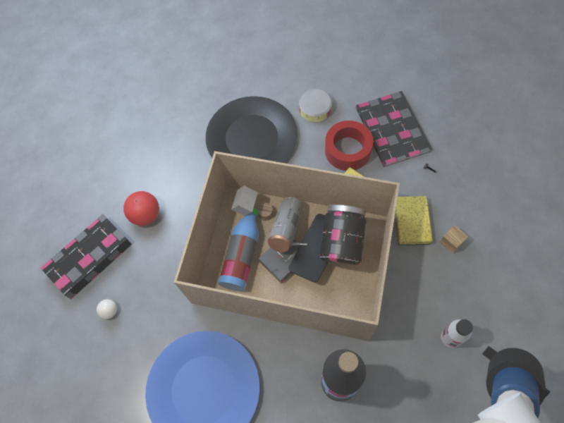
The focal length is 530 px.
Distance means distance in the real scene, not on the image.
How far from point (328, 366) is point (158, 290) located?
46.8 centimetres

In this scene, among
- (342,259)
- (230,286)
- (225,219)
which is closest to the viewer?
(342,259)

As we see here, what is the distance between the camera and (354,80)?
4.661 feet

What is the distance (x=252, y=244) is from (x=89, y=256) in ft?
1.232

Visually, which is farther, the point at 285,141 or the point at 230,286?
the point at 285,141

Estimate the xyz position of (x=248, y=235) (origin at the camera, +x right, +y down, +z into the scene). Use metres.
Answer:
(-0.075, 0.054, 1.192)

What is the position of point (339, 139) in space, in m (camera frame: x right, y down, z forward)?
(0.145, -0.181, 1.350)

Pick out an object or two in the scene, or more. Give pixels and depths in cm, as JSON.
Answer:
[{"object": "cylinder", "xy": [265, 211], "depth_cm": 124.8}, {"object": "bottle", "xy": [342, 374], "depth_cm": 88.1}, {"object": "box", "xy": [86, 256], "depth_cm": 121.7}, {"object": "plate", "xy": [252, 130], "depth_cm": 137.0}]

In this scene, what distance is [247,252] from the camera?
3.870 ft

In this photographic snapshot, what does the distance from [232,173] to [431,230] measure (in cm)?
48.1

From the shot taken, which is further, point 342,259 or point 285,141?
point 285,141

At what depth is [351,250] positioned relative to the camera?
1.097 metres

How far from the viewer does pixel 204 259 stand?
122.4 centimetres

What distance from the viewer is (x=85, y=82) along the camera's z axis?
57.62 inches

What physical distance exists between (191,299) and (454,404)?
587 mm

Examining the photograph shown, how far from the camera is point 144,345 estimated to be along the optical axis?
3.828 feet

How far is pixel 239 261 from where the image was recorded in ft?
3.828

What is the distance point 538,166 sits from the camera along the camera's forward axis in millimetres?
1292
